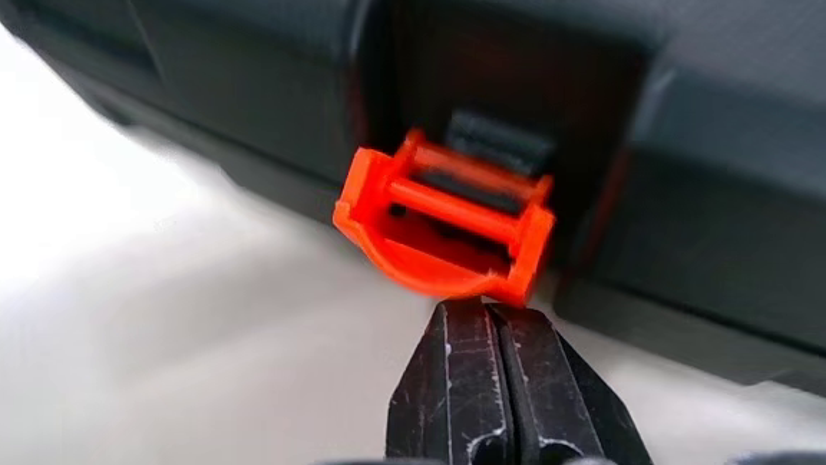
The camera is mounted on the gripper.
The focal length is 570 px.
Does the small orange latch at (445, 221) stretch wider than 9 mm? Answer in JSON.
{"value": true}
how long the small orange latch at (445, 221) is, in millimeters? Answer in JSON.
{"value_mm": 28}
